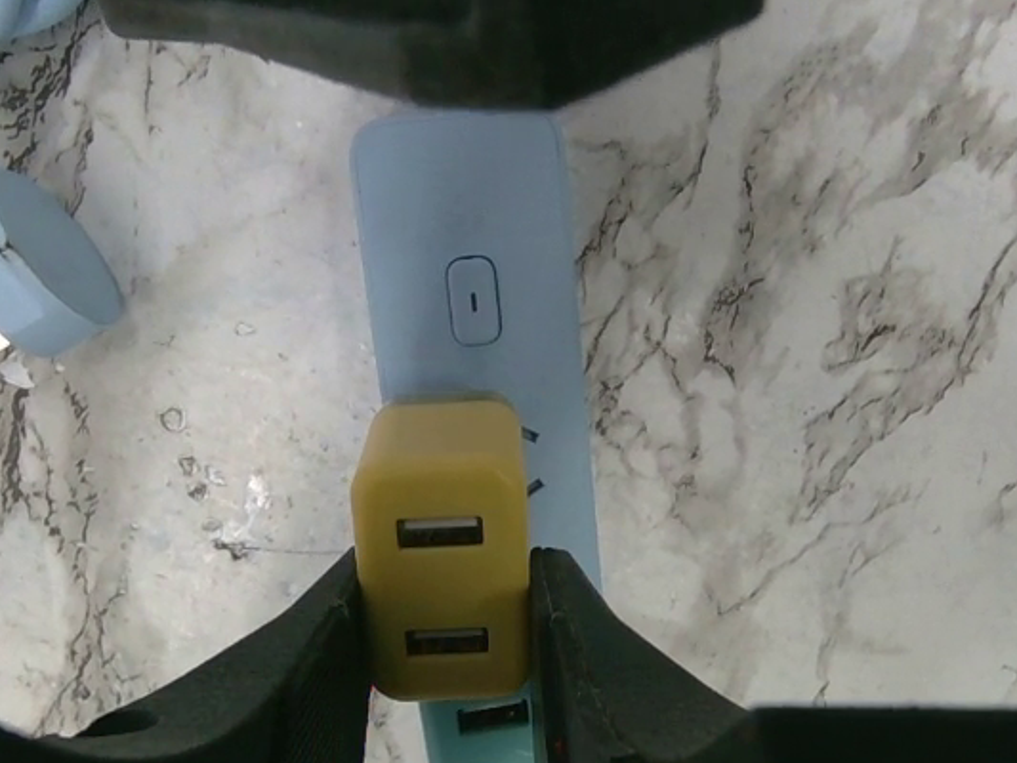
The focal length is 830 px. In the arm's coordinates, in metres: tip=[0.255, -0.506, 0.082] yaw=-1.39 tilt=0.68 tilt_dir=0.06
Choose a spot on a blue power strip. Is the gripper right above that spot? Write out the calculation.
Blue power strip: at (462, 199)
Where the gripper would land: (456, 564)
Offset right in the image ≈ 0.003 m
Offset up in the image ≈ 0.068 m
Image right, in the arm's axes = (cos(yaw), sin(yaw)) = (cos(-1.39), sin(-1.39)) = (0.180, -0.984)
Image up, in the arm's axes = (-sin(yaw), cos(yaw)) = (0.984, 0.180)
Move = offset right × image right + offset up × image up = 0.003 × (0.180, -0.984) + 0.068 × (0.984, 0.180) = (0.067, 0.009) m
Target = tip + move = (0.255, -0.506) + (0.067, 0.009) = (0.322, -0.497) m
Length of the move = √(0.067² + 0.009²) = 0.068 m
Lined up (within 0.02 m)? 0.068 ≥ 0.02, so no
